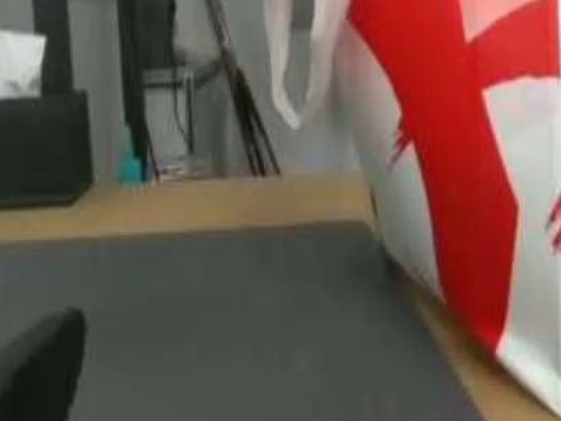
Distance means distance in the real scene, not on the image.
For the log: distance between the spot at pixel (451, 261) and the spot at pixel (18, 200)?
~0.548 meters

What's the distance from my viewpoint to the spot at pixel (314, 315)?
~0.422 meters

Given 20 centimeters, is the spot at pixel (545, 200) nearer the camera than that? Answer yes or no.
No

